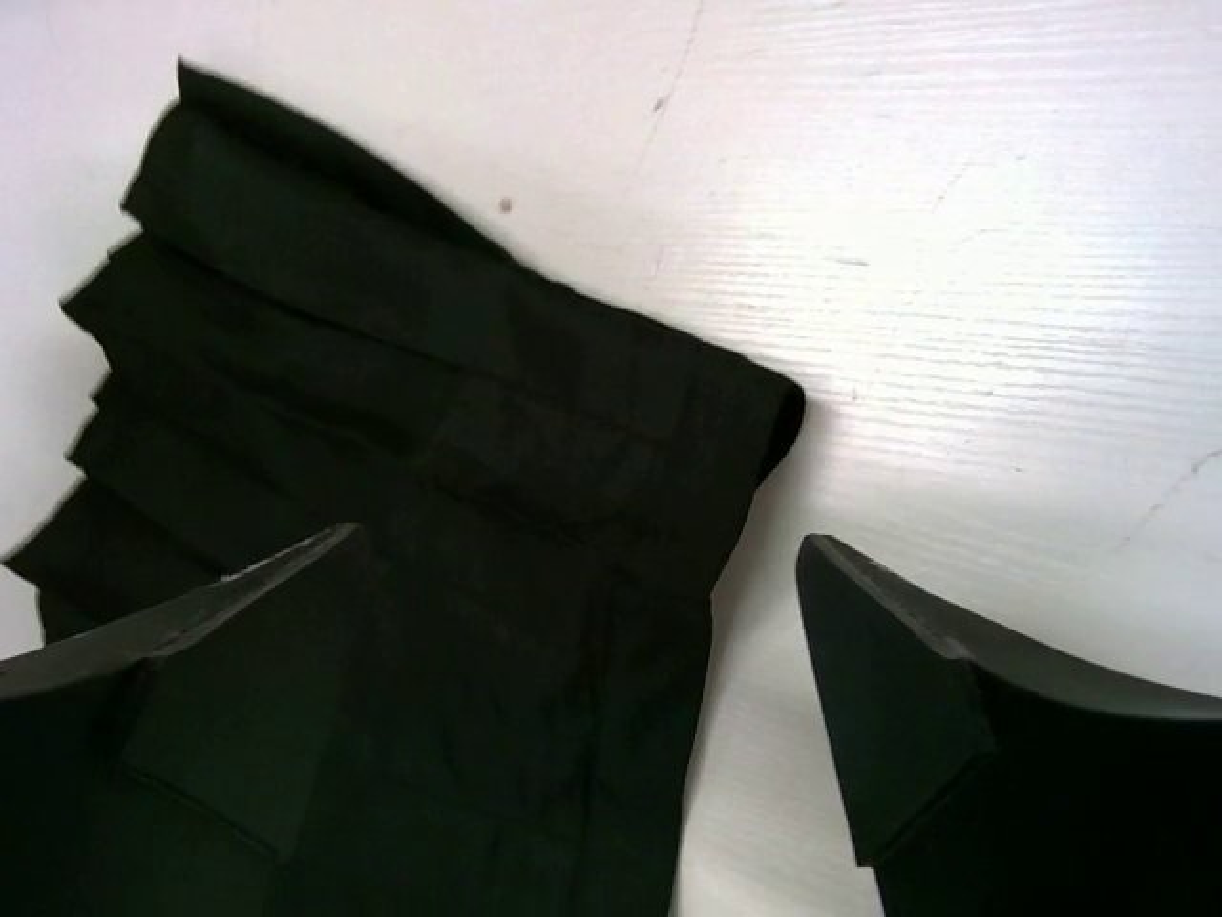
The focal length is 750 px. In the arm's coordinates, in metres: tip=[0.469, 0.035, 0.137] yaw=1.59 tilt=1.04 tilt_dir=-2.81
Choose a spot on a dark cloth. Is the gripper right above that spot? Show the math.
Dark cloth: at (329, 354)
Going straight down, the gripper lands at: (742, 543)
Gap right in the picture: about -0.186 m
Gap up in the picture: about 0.081 m
Picture right, in the arm's axes = (cos(yaw), sin(yaw)) = (cos(1.59), sin(1.59)) = (-0.019, 1.000)
Picture up, in the arm's axes = (-sin(yaw), cos(yaw)) = (-1.000, -0.019)
Move = gap right * picture right + gap up * picture up = -0.186 * (-0.019, 1.000) + 0.081 * (-1.000, -0.019) = (-0.077, -0.188) m
New position = tip + move = (0.469, 0.035) + (-0.077, -0.188) = (0.392, -0.153) m
Distance to move = sqrt((-0.077)^2 + (-0.188)^2) = 0.203 m
Lined up (within 0.02 m)? 0.203 >= 0.02, so no
